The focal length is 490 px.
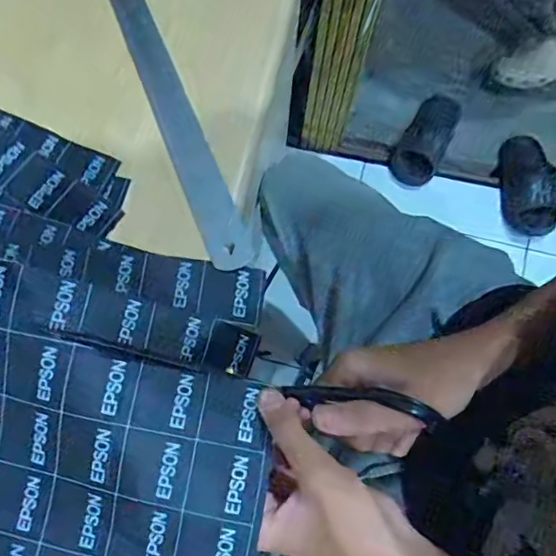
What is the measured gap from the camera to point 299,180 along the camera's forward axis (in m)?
0.67

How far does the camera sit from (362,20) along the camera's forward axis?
37.02 inches

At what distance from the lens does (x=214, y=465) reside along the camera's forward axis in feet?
0.88

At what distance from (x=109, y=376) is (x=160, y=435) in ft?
0.15

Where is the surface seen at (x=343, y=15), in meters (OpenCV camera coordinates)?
(0.113, -0.460, 0.924)

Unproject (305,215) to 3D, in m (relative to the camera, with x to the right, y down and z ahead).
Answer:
(0.036, -0.082, 0.671)

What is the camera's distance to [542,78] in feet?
4.05

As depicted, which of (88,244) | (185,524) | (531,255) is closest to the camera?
(185,524)

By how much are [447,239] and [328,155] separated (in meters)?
0.70

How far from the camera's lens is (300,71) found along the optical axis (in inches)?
41.96

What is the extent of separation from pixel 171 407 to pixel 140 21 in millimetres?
300

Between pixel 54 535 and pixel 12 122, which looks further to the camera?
pixel 12 122

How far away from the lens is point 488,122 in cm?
130.7

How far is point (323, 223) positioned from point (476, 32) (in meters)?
0.84

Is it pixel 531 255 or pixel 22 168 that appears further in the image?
pixel 531 255

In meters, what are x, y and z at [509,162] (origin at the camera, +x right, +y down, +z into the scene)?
(0.524, -0.260, 1.193)

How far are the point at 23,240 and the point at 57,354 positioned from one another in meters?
0.10

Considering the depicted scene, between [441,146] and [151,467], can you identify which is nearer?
[151,467]

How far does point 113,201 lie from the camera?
1.127 ft

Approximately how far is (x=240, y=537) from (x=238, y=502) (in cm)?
1.9

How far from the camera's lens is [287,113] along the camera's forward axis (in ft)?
3.80

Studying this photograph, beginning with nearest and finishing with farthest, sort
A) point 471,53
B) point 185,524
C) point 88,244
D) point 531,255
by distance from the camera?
1. point 185,524
2. point 88,244
3. point 531,255
4. point 471,53

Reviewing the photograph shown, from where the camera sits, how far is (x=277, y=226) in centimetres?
68.1
